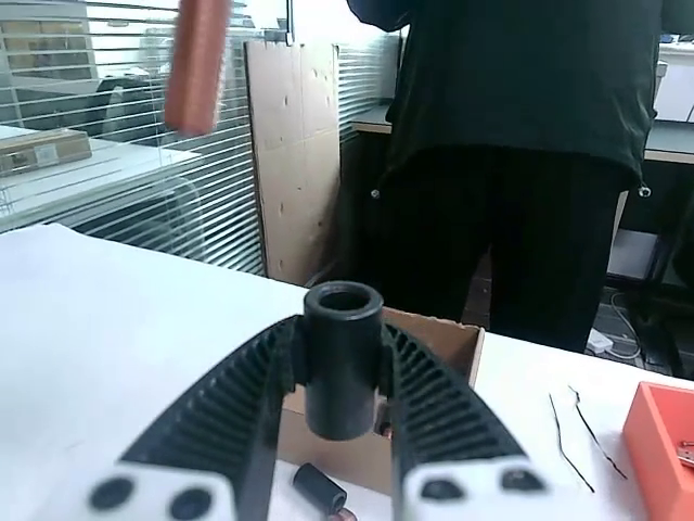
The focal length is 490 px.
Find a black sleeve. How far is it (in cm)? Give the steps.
Location: (344, 370)
Edges: (338, 281), (338, 441)
Apparent size = 441 − 281 = 160 px
Real size ≈ 4.6 cm
Distance = focal length × real size / apparent size = 490 × 4.6 / 160 = 14.1 cm
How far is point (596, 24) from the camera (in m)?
0.665
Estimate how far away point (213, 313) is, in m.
0.522
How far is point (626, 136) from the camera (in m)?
0.718
